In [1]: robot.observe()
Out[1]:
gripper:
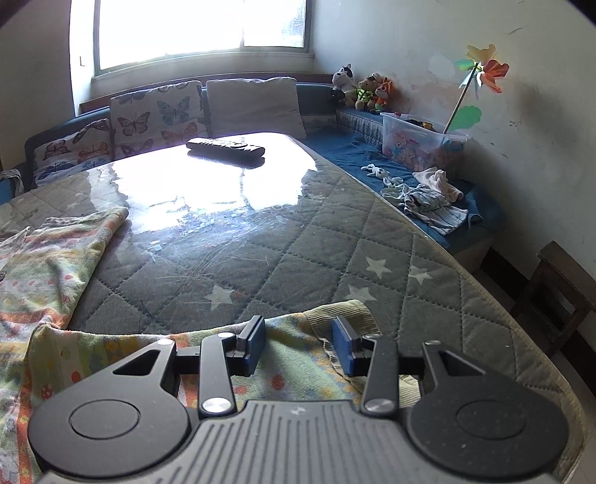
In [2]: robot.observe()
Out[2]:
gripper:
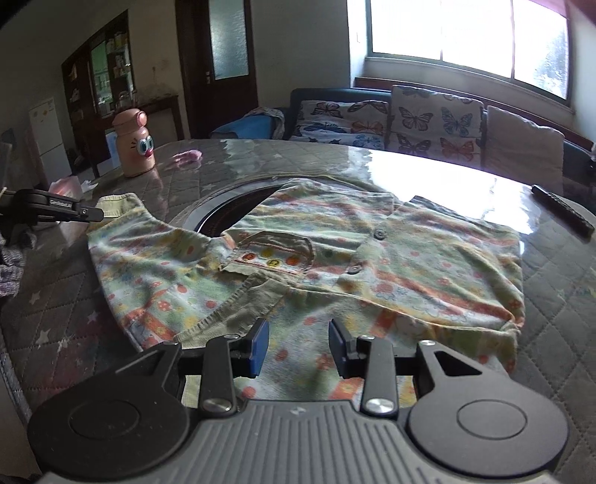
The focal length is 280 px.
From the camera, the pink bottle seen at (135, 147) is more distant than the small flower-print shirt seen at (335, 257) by 229 millimetres.
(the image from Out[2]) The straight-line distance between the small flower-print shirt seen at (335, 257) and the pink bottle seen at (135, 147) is 516 millimetres.
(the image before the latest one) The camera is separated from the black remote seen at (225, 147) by 435 millimetres.
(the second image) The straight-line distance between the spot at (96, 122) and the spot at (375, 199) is 4553 millimetres.
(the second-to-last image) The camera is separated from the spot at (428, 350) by 78 millimetres.
